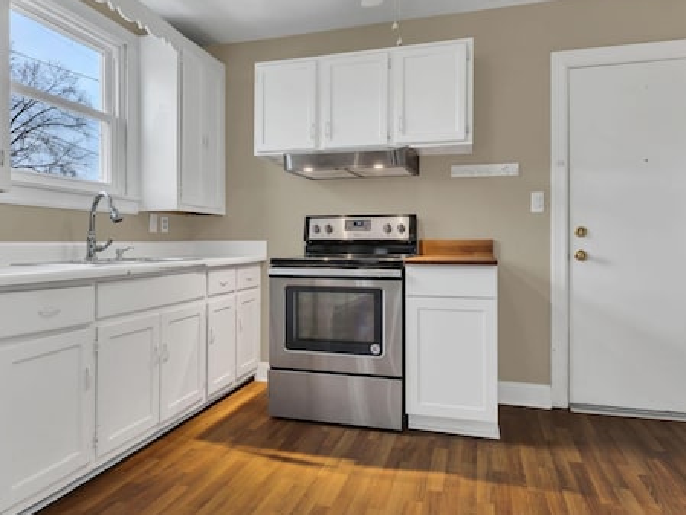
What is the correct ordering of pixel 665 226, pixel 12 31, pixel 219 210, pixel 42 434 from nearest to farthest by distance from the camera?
1. pixel 42 434
2. pixel 12 31
3. pixel 665 226
4. pixel 219 210

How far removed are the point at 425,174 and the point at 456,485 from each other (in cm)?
184

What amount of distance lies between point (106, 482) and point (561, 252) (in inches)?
104

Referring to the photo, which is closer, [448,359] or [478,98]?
[448,359]

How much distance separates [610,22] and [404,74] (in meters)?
1.26

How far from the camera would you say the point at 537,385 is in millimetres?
3075

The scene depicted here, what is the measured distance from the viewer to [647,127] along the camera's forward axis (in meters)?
2.88

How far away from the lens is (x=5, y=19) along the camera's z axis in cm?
185

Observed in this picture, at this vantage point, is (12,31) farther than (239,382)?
No

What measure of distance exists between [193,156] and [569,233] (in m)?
2.38

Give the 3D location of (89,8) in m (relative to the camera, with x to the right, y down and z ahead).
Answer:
(-1.39, -1.37, 2.64)

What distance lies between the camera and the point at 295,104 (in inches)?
120

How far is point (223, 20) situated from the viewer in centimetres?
320

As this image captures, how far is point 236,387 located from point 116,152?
1.66 m

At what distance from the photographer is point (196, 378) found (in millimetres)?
2698

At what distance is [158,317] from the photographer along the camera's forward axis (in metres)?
2.36

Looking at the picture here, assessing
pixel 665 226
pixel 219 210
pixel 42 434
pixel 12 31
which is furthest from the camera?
pixel 219 210

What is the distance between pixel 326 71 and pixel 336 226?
0.99m

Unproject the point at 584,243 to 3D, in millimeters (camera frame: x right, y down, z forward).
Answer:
(1425, -86, 2986)

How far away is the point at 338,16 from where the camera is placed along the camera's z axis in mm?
3140

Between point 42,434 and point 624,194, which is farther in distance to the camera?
point 624,194

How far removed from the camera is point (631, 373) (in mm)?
2941

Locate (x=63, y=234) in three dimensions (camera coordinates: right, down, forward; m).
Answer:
(-1.46, -0.12, 2.55)
